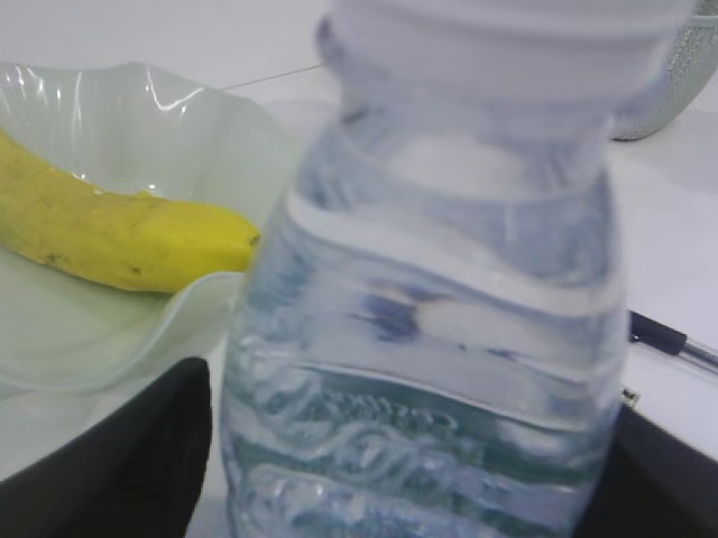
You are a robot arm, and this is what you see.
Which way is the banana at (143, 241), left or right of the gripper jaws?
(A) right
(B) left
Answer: (B)
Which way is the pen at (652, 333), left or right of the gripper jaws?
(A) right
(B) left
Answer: (A)
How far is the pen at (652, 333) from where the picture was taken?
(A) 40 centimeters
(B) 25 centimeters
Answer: (B)
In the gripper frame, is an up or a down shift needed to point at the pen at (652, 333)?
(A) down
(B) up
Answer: (A)
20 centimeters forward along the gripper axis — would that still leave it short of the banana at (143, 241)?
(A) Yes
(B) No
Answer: (B)
